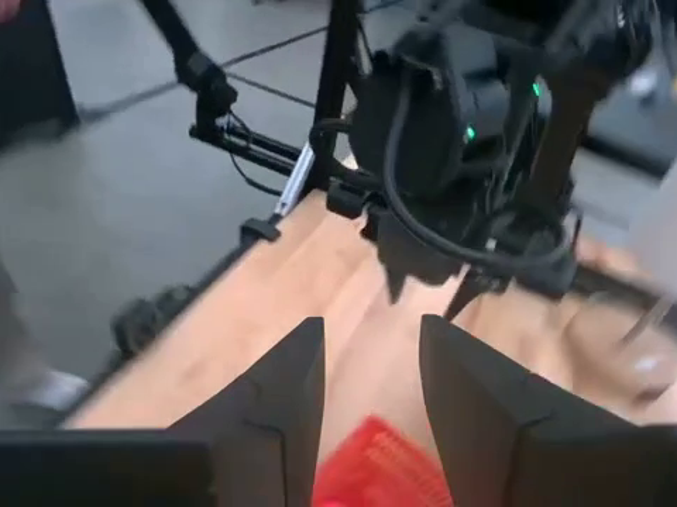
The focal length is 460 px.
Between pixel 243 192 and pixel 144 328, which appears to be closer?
pixel 144 328

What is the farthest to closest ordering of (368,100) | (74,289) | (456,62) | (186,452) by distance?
1. (74,289)
2. (368,100)
3. (456,62)
4. (186,452)

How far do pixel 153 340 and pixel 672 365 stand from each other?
65.7 centimetres

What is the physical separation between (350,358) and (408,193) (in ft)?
1.194

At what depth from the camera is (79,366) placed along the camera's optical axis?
1.368 metres

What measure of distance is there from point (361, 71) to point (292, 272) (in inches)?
12.56

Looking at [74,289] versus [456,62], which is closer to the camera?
[456,62]

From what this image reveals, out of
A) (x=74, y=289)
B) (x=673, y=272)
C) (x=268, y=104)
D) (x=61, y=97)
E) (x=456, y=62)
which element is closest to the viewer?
(x=456, y=62)

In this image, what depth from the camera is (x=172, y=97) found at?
2809mm

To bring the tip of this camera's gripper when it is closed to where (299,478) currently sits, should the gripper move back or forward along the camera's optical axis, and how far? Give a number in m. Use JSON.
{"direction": "back", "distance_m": 0.043}

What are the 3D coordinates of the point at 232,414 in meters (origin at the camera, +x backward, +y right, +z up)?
(-0.060, -0.014, -0.021)

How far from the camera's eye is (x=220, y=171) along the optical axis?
2.293 metres

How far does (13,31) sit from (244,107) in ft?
3.993

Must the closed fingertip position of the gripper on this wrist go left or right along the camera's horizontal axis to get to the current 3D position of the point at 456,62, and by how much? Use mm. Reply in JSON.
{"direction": "right", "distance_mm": 44}

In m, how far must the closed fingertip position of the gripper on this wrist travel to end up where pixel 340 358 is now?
0.462

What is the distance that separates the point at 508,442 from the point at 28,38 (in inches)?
99.52

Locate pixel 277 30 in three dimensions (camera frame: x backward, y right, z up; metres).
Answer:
(-4.064, -0.550, 1.997)

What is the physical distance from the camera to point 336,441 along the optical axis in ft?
1.565

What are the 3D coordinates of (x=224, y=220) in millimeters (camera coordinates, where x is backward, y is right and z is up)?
(-2010, -502, 146)

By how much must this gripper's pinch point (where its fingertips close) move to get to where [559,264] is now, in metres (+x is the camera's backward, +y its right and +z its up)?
(-0.191, 0.136, 0.012)

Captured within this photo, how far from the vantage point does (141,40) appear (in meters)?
3.350

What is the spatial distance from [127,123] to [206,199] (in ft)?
2.681

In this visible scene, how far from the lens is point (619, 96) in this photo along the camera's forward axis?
3.497 ft

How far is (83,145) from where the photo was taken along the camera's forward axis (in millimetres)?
2251

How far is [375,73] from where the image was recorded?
0.220 m

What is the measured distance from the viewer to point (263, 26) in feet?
13.449

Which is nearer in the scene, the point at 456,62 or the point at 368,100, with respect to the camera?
the point at 456,62
